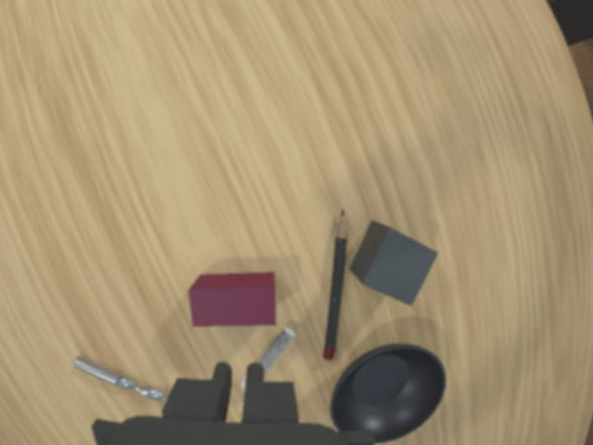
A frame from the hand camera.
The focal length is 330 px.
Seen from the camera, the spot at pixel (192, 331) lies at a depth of 27.4 centimetres.
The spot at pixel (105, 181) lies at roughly 25.2 centimetres from the camera.
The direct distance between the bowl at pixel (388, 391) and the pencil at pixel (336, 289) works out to 13.0 centimetres.
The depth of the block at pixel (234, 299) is 23.0 centimetres.
